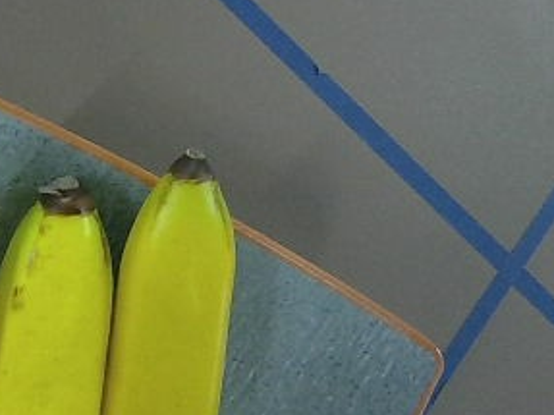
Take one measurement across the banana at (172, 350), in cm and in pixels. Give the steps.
Physical size ≈ 3.5 cm
Opposite edges: (111, 344), (223, 356)
Size in pixels = sqrt((223 - 111)^2 + (356 - 344)^2) = 113 px
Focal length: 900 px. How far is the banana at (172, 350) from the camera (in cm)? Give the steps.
Depth = focal length * physical size / size in pixels = 900 * 3.5 / 113 = 27.9 cm
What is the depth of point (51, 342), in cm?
27.0
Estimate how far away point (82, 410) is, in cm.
27.5
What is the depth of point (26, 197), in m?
0.293
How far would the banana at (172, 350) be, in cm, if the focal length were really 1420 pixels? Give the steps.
Depth = focal length * physical size / size in pixels = 1420 * 3.5 / 113 = 44.0 cm
